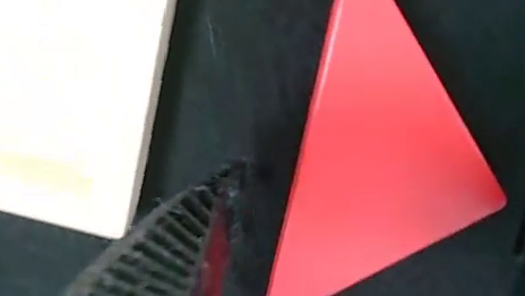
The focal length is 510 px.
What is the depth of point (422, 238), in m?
0.122
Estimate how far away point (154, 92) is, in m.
0.118
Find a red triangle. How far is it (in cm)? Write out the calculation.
Position in the image: (394, 176)
Endpoints: (306, 129), (491, 172)
Size in the image = √((491 - 306)² + (172 - 129)²) = 190 px
Physical size ≈ 4.4 cm
Distance = focal length · physical size / size in the image = 510 · 4.4 / 190 = 11.8 cm
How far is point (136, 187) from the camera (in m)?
0.125
